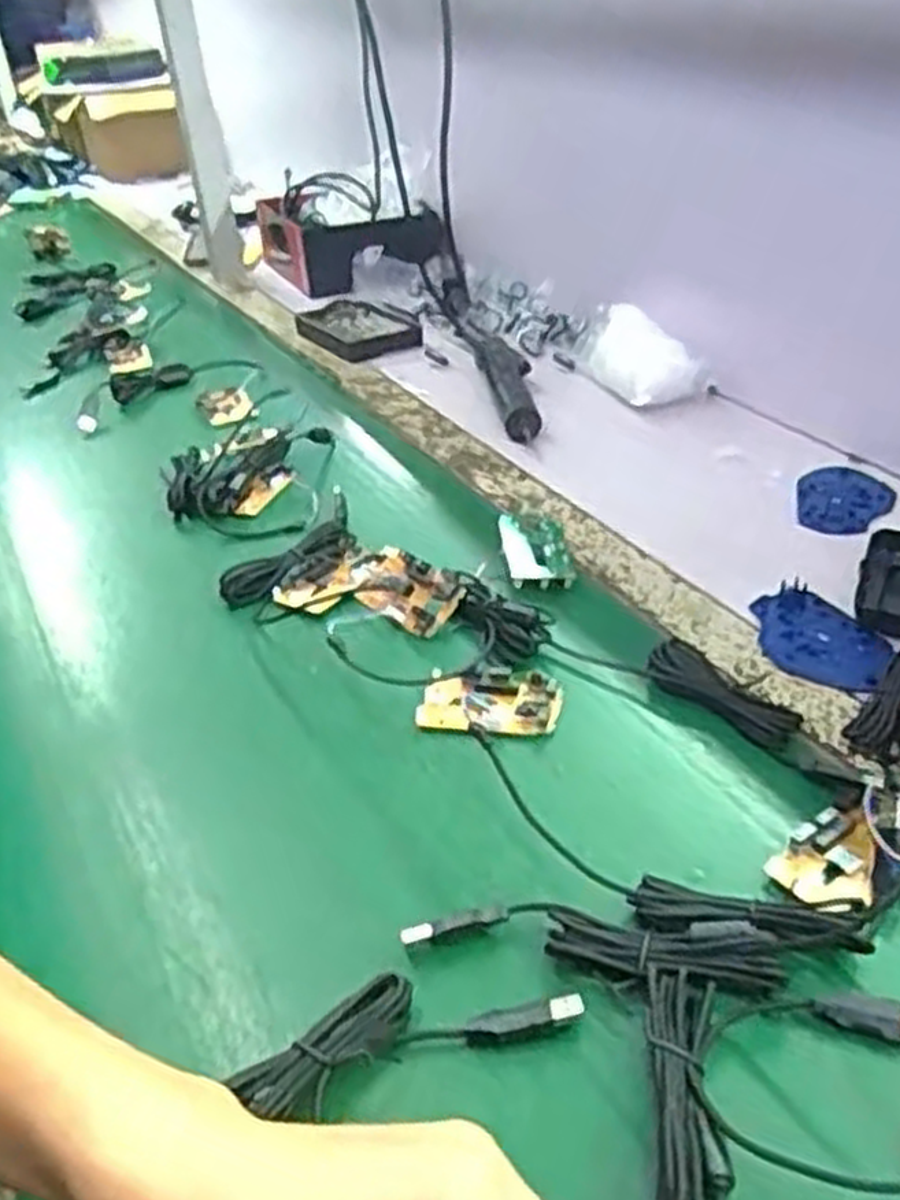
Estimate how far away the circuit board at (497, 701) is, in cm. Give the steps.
Opposite edges: (417, 705), (563, 705)
Physical span ~ 8.3 cm
Apparent span = 563 - 417 = 146 px
Focal length ~ 1040 px
Distance = focal length * physical span / apparent span = 1040 * 8.3 / 146 = 59.1 cm
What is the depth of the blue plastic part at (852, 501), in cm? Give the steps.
Opposite edges: (794, 501), (896, 501)
Physical span ~ 7.8 cm
Apparent span = 896 - 794 = 102 px
Distance = focal length * physical span / apparent span = 1040 * 7.8 / 102 = 79.5 cm
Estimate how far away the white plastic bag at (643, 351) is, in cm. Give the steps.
Opposite edges: (594, 317), (697, 398)
Physical span ~ 12.6 cm
Apparent span = sqrt((697 - 594)**2 + (398 - 317)**2) = 131 px
Distance = focal length * physical span / apparent span = 1040 * 12.6 / 131 = 100.0 cm
